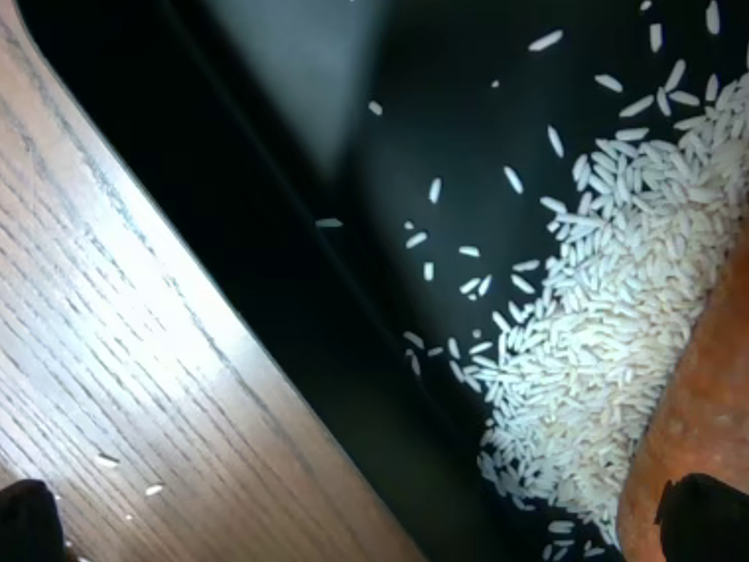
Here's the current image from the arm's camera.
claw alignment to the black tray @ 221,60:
30 mm to the left / 55 mm up
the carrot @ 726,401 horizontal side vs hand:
right
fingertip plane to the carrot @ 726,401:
47 mm
